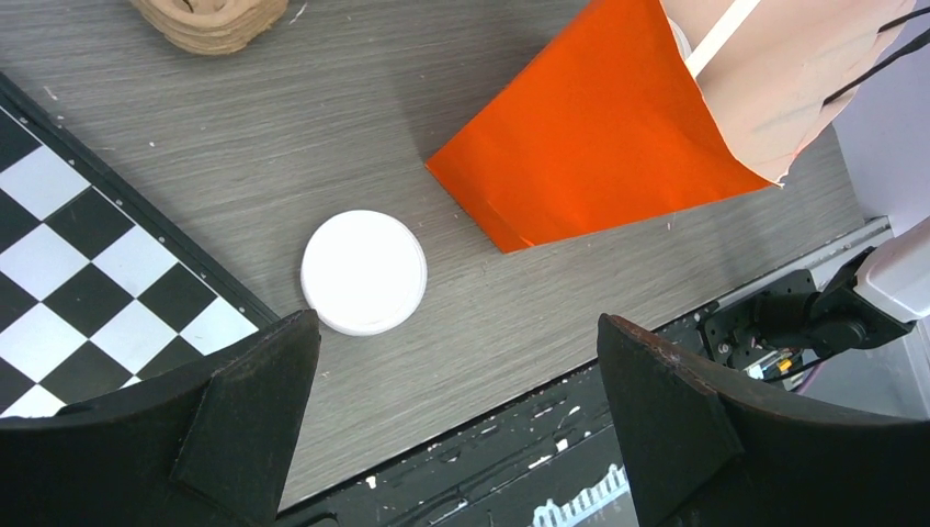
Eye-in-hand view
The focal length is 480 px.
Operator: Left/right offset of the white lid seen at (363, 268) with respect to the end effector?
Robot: Roughly 2.8 inches to the left.
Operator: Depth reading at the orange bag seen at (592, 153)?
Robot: Roughly 10.5 inches from the viewpoint.
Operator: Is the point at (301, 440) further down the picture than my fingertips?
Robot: Yes.
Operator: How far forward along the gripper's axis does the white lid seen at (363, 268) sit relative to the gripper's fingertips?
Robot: Roughly 5.6 inches.
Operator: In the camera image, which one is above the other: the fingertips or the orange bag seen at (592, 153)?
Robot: In the camera image, the orange bag seen at (592, 153) is above the fingertips.
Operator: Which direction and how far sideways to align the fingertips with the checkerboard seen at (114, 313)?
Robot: For the checkerboard: 8.9 inches to the left.
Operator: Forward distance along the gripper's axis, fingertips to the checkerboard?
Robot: That'd be 3.6 inches.
